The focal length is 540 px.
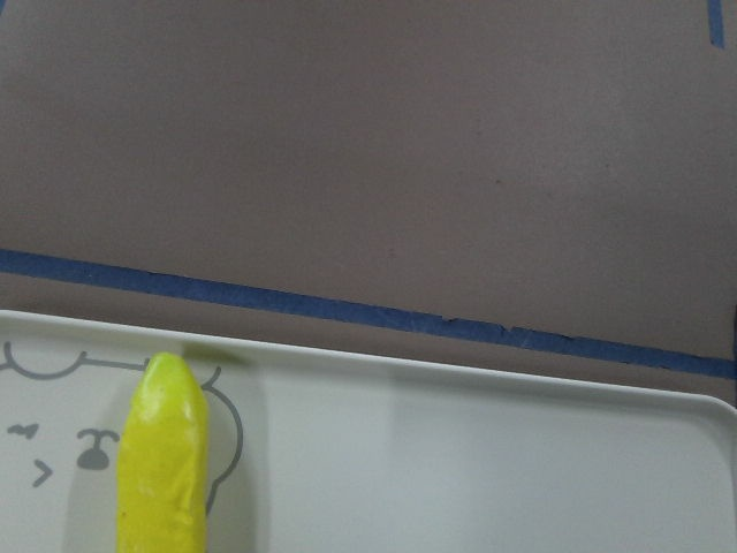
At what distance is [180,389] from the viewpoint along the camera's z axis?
0.637 feet

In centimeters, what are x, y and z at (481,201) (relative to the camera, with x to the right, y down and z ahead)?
(5.8, -4.0, 27.6)

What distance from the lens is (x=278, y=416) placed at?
23.0cm

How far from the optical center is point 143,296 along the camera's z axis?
0.233 meters

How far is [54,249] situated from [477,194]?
0.654 feet

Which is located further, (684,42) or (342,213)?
(684,42)

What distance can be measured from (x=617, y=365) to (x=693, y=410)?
0.139 feet

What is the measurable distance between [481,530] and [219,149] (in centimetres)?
21.2

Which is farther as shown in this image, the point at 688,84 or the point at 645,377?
the point at 688,84

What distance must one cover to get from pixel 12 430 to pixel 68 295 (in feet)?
0.187

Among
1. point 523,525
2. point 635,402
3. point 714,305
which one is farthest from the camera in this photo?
point 714,305

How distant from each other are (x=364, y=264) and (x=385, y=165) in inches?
2.11

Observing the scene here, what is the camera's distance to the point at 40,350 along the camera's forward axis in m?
0.218

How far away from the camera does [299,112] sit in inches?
10.58

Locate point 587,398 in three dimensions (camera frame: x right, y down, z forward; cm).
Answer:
(10.5, 5.7, 25.6)

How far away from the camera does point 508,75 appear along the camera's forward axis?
29.8 cm

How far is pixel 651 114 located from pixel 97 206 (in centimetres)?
30.1

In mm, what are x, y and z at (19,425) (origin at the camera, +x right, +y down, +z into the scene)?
(-138, 58, 211)

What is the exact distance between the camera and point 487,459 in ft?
0.798

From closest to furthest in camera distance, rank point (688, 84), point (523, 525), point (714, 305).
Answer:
point (523, 525)
point (714, 305)
point (688, 84)

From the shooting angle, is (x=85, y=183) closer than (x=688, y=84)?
Yes

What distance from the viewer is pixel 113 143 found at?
24.7cm

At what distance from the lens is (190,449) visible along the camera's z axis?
0.613 feet
